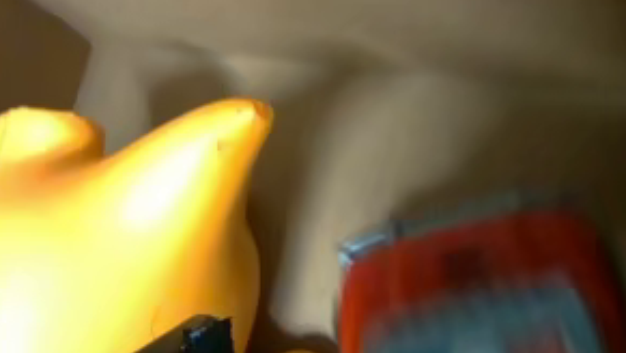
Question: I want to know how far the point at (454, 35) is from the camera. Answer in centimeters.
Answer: Maybe 16.9 centimeters.

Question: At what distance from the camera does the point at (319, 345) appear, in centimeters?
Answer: I'd say 19.1 centimeters.

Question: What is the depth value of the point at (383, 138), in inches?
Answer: 7.8 inches or so.

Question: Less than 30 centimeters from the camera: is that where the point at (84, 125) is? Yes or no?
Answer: yes

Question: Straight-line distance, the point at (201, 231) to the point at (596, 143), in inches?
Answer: Around 4.2 inches.

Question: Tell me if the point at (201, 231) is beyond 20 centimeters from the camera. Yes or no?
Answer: no

